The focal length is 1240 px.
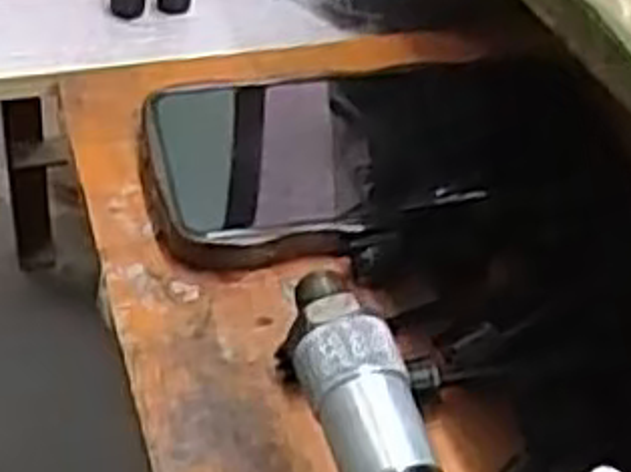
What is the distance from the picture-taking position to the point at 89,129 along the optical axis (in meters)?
0.439

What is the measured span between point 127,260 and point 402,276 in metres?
0.088

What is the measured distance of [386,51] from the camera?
473 millimetres

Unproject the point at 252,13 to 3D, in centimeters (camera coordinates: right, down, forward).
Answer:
(-2.7, -9.3, 51.6)

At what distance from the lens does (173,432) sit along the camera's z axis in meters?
0.354

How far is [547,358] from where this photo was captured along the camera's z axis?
36.9cm

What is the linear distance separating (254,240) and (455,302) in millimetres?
66

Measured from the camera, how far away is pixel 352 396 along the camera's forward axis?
0.281m

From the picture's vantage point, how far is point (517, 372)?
0.367 meters

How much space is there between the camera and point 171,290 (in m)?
0.390

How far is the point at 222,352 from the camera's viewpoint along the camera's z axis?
1.238ft

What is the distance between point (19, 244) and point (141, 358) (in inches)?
38.94

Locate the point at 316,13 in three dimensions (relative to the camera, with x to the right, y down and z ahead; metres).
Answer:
(0.000, -0.092, 0.505)

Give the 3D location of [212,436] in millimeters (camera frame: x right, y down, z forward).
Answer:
(-29, 57, 356)

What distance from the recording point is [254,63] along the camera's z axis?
47.5cm
